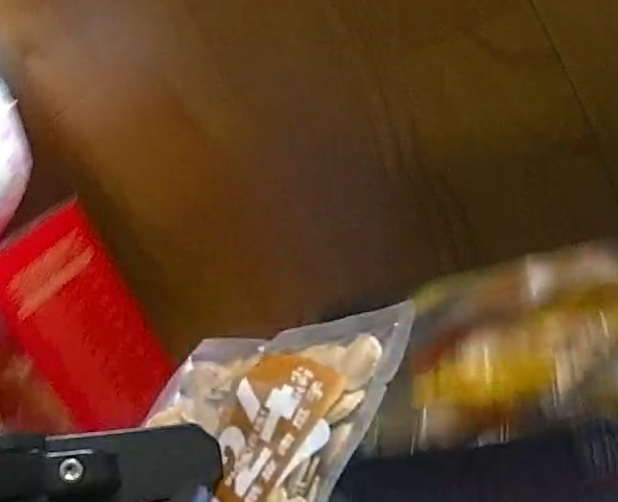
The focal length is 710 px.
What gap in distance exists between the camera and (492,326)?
0.309 m

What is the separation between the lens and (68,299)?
1.452 ft

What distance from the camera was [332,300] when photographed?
18.24 inches

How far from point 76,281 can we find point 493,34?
11.70 inches

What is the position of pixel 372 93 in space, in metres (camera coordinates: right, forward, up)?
(0.035, 0.381, 0.085)

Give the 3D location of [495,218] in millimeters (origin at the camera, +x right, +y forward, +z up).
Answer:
(105, 394, 20)

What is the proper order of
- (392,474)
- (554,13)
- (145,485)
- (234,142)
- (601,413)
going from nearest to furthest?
(145,485) → (601,413) → (392,474) → (554,13) → (234,142)

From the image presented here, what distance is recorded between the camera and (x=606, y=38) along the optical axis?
1.040ft

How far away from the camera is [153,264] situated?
0.505 metres

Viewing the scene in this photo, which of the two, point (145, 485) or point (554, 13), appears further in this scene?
point (554, 13)

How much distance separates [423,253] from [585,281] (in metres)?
0.133

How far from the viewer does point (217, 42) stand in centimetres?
39.6

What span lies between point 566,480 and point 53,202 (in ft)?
1.359

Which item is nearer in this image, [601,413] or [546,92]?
[601,413]

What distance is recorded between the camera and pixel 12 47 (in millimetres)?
452

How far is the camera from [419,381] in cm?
29.8

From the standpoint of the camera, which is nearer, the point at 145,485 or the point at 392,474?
the point at 145,485

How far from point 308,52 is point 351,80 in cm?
2.8

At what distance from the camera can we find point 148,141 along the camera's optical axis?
0.453m

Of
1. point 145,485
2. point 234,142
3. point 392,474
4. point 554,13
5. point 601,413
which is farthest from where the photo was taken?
point 234,142

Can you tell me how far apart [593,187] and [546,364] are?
14.1 centimetres

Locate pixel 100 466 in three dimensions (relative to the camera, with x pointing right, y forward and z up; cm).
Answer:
(-4.7, 15.2, -4.8)

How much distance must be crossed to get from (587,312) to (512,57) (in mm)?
135
